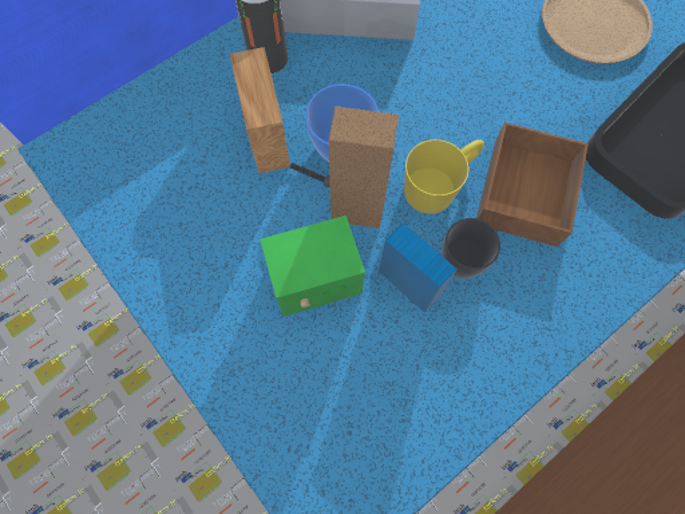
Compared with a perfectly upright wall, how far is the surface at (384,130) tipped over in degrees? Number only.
90

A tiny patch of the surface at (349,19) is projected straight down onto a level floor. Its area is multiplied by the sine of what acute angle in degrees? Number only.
0

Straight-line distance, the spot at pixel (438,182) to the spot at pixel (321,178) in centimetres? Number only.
15

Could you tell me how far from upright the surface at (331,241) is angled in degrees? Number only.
90

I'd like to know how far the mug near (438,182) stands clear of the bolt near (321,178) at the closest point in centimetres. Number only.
9

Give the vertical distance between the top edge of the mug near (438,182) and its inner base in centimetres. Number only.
6

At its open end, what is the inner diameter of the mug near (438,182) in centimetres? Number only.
7

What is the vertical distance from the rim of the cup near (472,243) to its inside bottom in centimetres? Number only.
5

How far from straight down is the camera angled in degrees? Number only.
20

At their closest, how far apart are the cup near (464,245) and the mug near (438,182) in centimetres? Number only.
3

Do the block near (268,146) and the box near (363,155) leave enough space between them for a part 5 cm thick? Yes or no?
yes

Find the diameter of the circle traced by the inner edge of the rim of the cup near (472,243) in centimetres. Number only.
6

